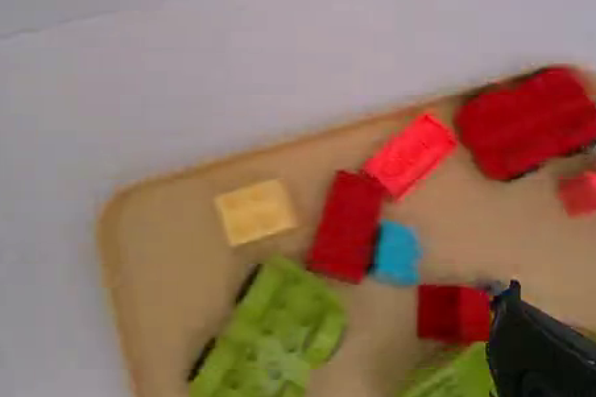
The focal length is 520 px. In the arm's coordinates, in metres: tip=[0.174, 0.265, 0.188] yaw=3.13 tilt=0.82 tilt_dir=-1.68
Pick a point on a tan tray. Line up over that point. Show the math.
Tan tray: pixel (174, 274)
Going straight down, the gripper lands at: (200, 334)
Offset right in the picture ≈ -0.016 m
Offset up in the picture ≈ 0.034 m
Picture right, in the arm's axes = (cos(yaw), sin(yaw)) = (cos(3.13), sin(3.13)) = (-1.000, 0.012)
Picture up, in the arm's axes = (-sin(yaw), cos(yaw)) = (-0.012, -1.000)
Move = offset right × picture right + offset up × picture up = -0.016 × (-1.000, 0.012) + 0.034 × (-0.012, -1.000) = (0.016, -0.034) m
Goal = tip + move = (0.174, 0.265) + (0.016, -0.034) = (0.190, 0.231) m
Length of the move = √(0.016² + (-0.034)²) = 0.038 m
Lined up to begin with (within 0.02 m)? 0.038 ≥ 0.02, so no
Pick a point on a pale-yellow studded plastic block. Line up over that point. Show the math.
Pale-yellow studded plastic block: pixel (256, 210)
Going straight down, the gripper lands at: (200, 334)
Offset right in the picture ≈ 0.032 m
Offset up in the picture ≈ 0.070 m
Picture right, in the arm's axes = (cos(yaw), sin(yaw)) = (cos(3.13), sin(3.13)) = (-1.000, 0.012)
Picture up, in the arm's axes = (-sin(yaw), cos(yaw)) = (-0.012, -1.000)
Move = offset right × picture right + offset up × picture up = 0.032 × (-1.000, 0.012) + 0.070 × (-0.012, -1.000) = (-0.033, -0.070) m
Goal = tip + move = (0.174, 0.265) + (-0.033, -0.070) = (0.141, 0.195) m
Length of the move = √((-0.033)² + (-0.070)²) = 0.077 m
Lined up to begin with (within 0.02 m)? 0.077 ≥ 0.02, so no
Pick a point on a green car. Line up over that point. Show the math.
Green car: pixel (285, 329)
Going straight down, the gripper lands at: (200, 334)
Offset right in the picture ≈ 0.047 m
Offset up in the picture ≈ 0.003 m
Picture right, in the arm's axes = (cos(yaw), sin(yaw)) = (cos(3.13), sin(3.13)) = (-1.000, 0.012)
Picture up, in the arm's axes = (-sin(yaw), cos(yaw)) = (-0.012, -1.000)
Move = offset right × picture right + offset up × picture up = 0.047 × (-1.000, 0.012) + 0.003 × (-0.012, -1.000) = (-0.047, -0.002) m
Goal = tip + move = (0.174, 0.265) + (-0.047, -0.002) = (0.127, 0.263) m
Length of the move = √((-0.047)² + (-0.002)²) = 0.047 m
Lined up to begin with (within 0.02 m)? 0.047 ≥ 0.02, so no
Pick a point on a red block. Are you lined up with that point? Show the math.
Red block: pixel (426, 143)
Going straight down, the gripper lands at: (200, 334)
Offset right in the picture ≈ 0.147 m
Offset up in the picture ≈ 0.118 m
Picture right, in the arm's axes = (cos(yaw), sin(yaw)) = (cos(3.13), sin(3.13)) = (-1.000, 0.012)
Picture up, in the arm's axes = (-sin(yaw), cos(yaw)) = (-0.012, -1.000)
Move = offset right × picture right + offset up × picture up = 0.147 × (-1.000, 0.012) + 0.118 × (-0.012, -1.000) = (-0.148, -0.116) m
Goal = tip + move = (0.174, 0.265) + (-0.148, -0.116) = (0.026, 0.149) m
Length of the move = √((-0.148)² + (-0.116)²) = 0.188 m
Lined up (within 0.02 m)? 0.188 ≥ 0.02, so no
